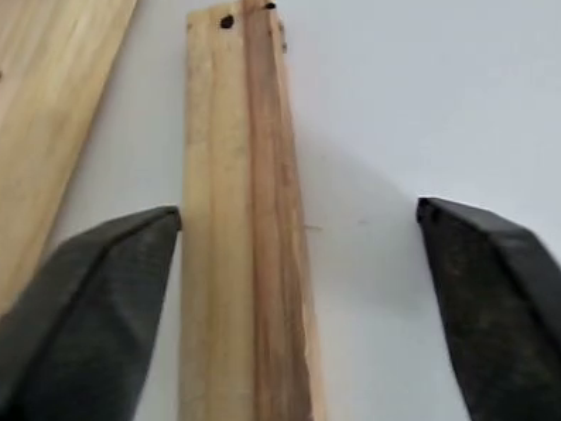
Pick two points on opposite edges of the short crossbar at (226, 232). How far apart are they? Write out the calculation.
Physical size ≈ 2.8 cm
Edges: (182, 232), (304, 232)
Size in the image = 304 - 182 = 122 px
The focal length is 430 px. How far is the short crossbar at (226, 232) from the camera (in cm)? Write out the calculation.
Distance from the camera = focal length * physical size / size in the image = 430 * 2.8 / 122 = 9.9 cm
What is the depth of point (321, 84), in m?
0.12
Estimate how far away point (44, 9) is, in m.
0.12
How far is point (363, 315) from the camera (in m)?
0.10
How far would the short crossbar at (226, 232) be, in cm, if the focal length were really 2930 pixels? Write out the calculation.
Distance from the camera = focal length * physical size / size in the image = 2930 * 2.8 / 122 = 67.2 cm
